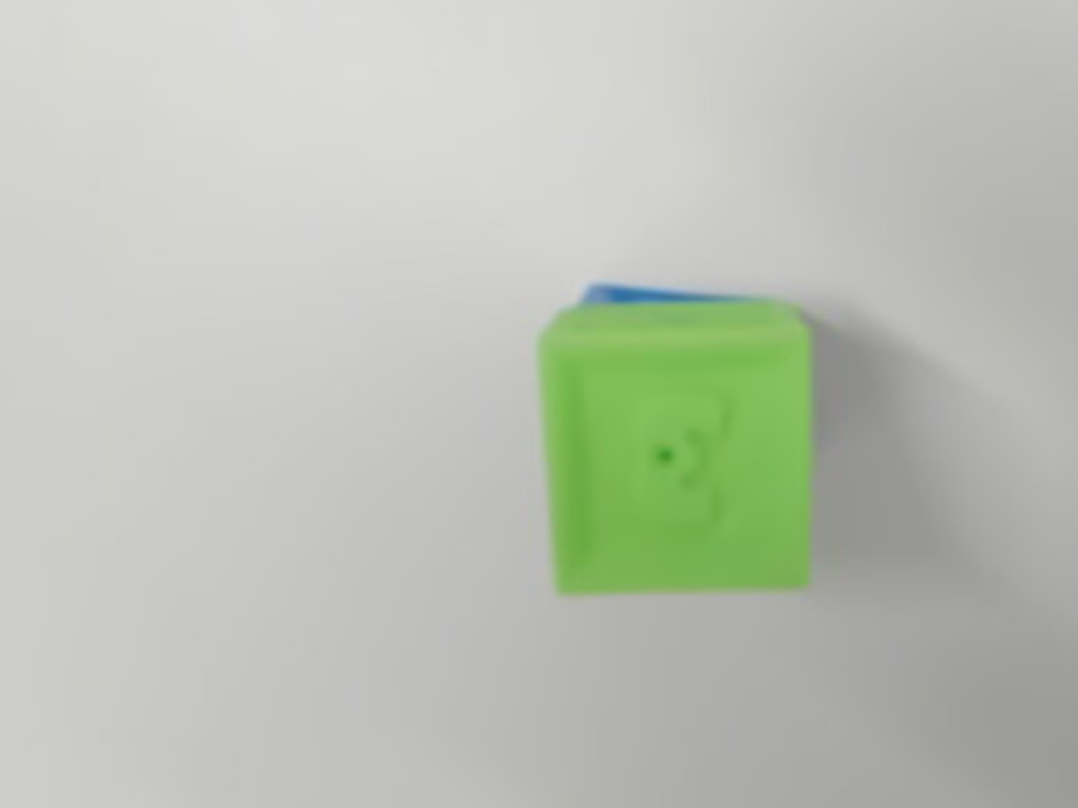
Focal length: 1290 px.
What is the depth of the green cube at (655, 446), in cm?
26.1
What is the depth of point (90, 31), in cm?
33.5
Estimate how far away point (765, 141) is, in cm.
34.2
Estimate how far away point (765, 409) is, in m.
0.261
